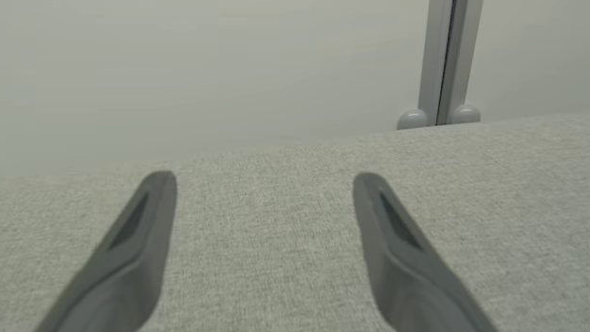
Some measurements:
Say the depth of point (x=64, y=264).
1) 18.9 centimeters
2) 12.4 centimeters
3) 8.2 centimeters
1)
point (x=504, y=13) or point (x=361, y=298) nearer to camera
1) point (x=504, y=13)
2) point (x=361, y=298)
2)
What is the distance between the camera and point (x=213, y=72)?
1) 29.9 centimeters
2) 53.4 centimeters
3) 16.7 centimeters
2)
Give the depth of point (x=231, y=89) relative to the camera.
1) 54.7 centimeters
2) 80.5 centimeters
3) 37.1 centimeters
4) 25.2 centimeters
1)
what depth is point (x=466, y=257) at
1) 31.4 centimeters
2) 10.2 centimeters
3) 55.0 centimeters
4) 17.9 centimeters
4)
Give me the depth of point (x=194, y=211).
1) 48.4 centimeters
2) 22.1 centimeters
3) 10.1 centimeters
2)
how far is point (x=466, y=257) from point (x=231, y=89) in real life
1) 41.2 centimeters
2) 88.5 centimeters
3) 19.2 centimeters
1)
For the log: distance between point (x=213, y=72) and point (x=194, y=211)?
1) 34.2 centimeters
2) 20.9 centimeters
1)
